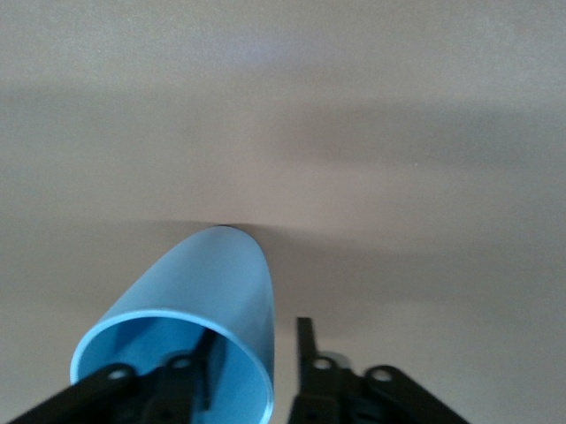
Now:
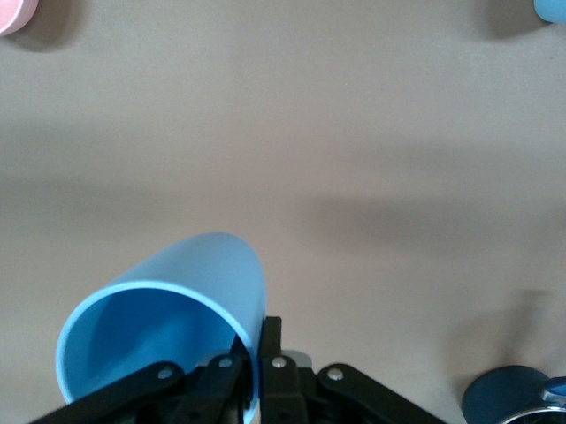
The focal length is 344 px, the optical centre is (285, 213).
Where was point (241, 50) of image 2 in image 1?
[195, 98]
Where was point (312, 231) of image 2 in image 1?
hidden
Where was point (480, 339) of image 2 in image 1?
out of view
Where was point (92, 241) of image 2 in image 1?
out of view
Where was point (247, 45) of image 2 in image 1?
[206, 87]
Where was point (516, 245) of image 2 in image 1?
out of view
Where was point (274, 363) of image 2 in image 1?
on the gripper
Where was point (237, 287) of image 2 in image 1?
moved
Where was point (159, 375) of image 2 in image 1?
on the gripper
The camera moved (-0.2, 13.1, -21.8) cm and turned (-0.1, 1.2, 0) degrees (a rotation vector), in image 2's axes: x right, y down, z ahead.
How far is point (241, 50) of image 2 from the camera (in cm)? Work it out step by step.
In image 1: (195, 98)
Lens distortion: small
With the camera's turn undone = (195, 98) rotated by (0.1, -1.2, 0) degrees = (187, 97)
Shift in x = 187 - 241 = -54 px
Pixels from centre = 187 - 285 = -98 px
Depth = (focal length * move right - pixels from centre * move ahead) / shift = (344 * (-0.2) - (-98) * (-21.8)) / (-54) = (-68.8 - 2136.4) / (-54) = -2205.2 / (-54) = 40.8 cm
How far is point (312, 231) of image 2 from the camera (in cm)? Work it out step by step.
In image 1: hidden, so can't triangulate
Depth ~ 49.1 cm
